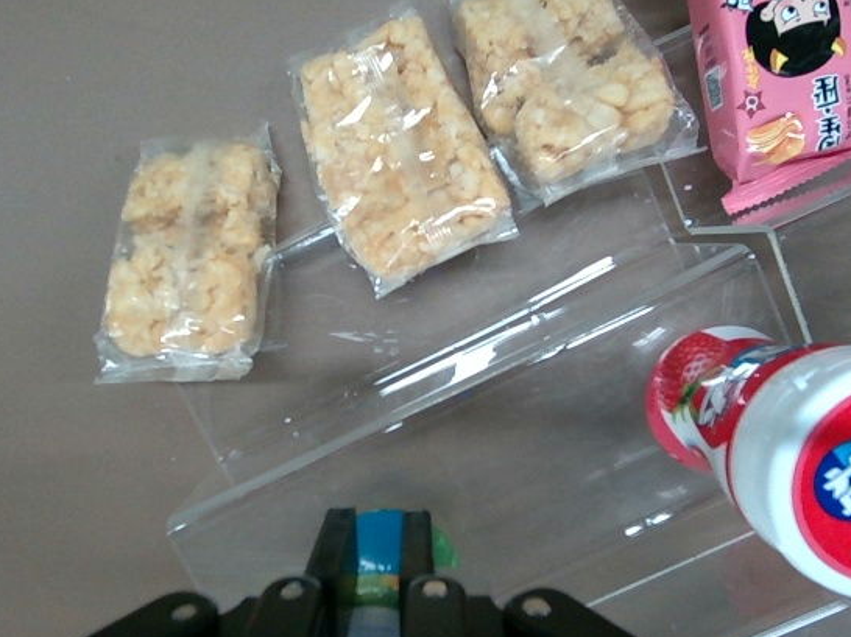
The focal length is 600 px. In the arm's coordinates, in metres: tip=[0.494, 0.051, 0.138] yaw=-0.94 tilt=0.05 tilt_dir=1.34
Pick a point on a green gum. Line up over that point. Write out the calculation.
Green gum: pixel (379, 586)
Where the gripper would land: (384, 540)
Offset right in the picture ≈ 0.001 m
Offset up in the picture ≈ 0.000 m
Picture right, in the arm's axes = (cos(yaw), sin(yaw)) = (cos(-0.94), sin(-0.94)) = (0.590, -0.808)
Picture up, in the arm's axes = (-sin(yaw), cos(yaw)) = (0.808, 0.590)
Move = offset right × picture right + offset up × picture up = 0.001 × (0.590, -0.808) + 0.000 × (0.808, 0.590) = (0.001, -0.001) m
New position = tip + move = (0.494, 0.051) + (0.001, -0.001) = (0.495, 0.050) m
Distance to move = √(0.001² + (-0.001)²) = 0.001 m
Already lined up (within 0.02 m)? 0.001 < 0.02, so yes
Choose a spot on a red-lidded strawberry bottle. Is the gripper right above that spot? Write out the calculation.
Red-lidded strawberry bottle: pixel (820, 474)
Where the gripper would land: (384, 540)
Offset right in the picture ≈ 0.096 m
Offset up in the picture ≈ 0.024 m
Picture right, in the arm's axes = (cos(yaw), sin(yaw)) = (cos(-0.94), sin(-0.94)) = (0.590, -0.808)
Picture up, in the arm's axes = (-sin(yaw), cos(yaw)) = (0.808, 0.590)
Move = offset right × picture right + offset up × picture up = 0.096 × (0.590, -0.808) + 0.024 × (0.808, 0.590) = (0.076, -0.063) m
New position = tip + move = (0.494, 0.051) + (0.076, -0.063) = (0.570, -0.012) m
Distance to move = √(0.076² + (-0.063)²) = 0.099 m
Lined up (within 0.02 m)? 0.099 ≥ 0.02, so no
